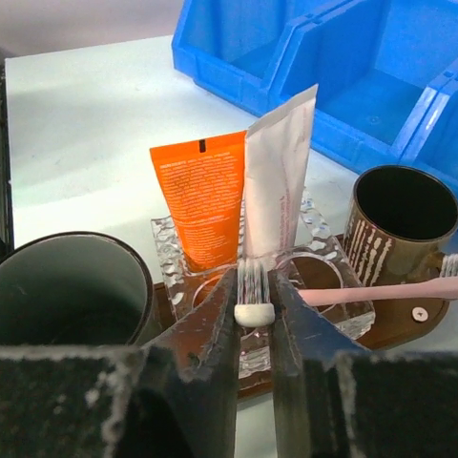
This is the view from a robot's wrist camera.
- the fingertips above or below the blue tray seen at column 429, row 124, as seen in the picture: below
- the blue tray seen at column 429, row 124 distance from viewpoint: 35.3 cm
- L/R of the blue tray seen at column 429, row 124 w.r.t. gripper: right
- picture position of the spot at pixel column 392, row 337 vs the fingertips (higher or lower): lower
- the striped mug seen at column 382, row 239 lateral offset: 7.6 cm right
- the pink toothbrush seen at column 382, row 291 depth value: 18.3 cm
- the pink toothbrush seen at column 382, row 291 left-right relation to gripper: right
